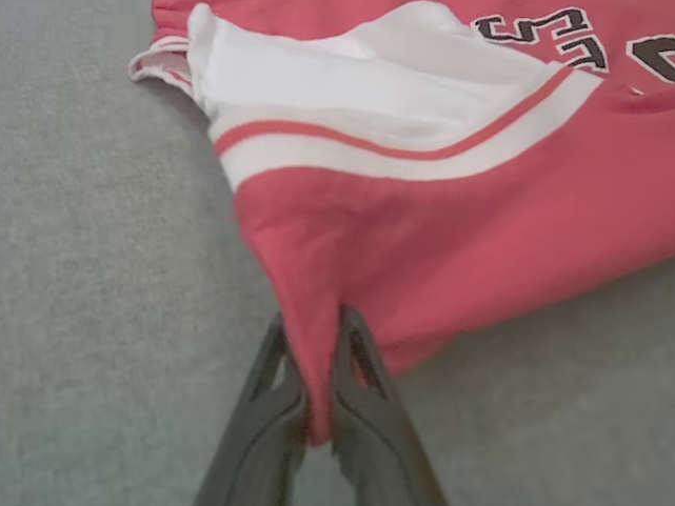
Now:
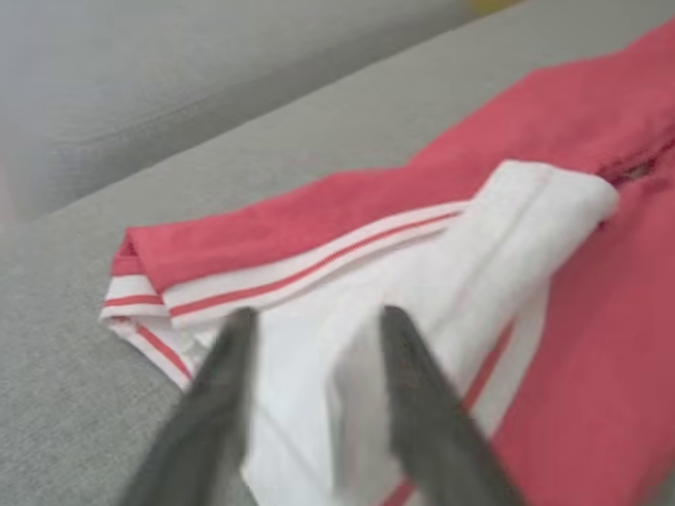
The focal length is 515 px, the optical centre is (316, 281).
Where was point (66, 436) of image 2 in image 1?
[158, 102]
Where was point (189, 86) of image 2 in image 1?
out of view
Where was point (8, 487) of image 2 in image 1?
[99, 119]
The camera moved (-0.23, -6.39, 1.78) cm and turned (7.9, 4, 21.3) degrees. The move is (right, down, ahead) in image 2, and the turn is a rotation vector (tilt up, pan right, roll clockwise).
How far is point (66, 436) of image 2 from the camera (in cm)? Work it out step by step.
In image 1: (158, 102)
Lens distortion: small
With the camera's turn undone = (158, 102) rotated by (-7.9, -4, -21.3) degrees = (82, 248)
Disparity in y = 248 − 436 = -188 px
Pixels from centre = 248 − 281 = -33 px
Depth = (focal length × move down − pixels from centre × move ahead) ÷ disparity = (515 × (-6.39) − (-33) × 1.78) ÷ (-188) = (-3290.85 − (-58.74)) ÷ (-188) = -3232.11 ÷ (-188) = 17.2 cm
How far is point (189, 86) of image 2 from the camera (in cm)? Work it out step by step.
In image 1: out of view, so can't triangulate
Depth ≈ 47.7 cm
